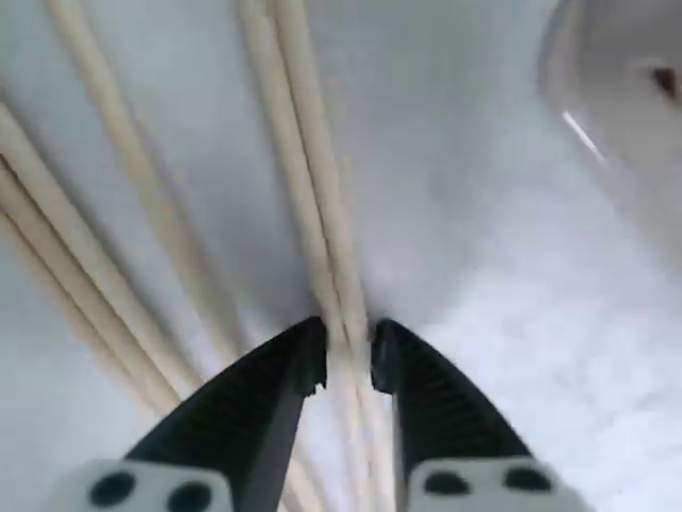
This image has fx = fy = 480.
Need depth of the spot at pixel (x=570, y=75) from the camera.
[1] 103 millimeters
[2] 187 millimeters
1
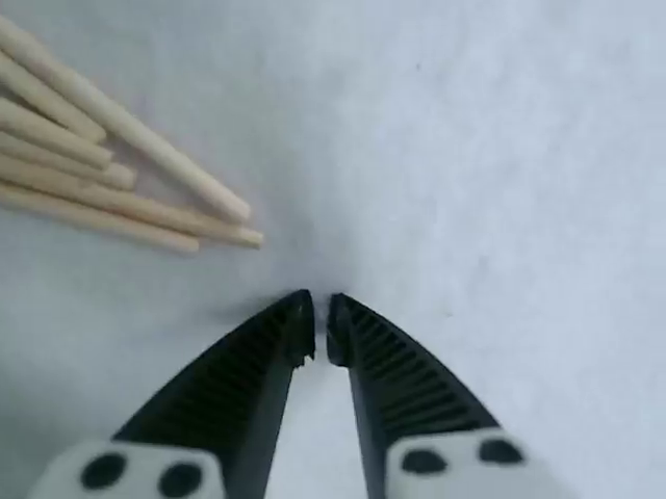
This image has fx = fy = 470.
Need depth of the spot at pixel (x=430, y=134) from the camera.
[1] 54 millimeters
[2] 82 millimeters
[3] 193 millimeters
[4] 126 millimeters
4
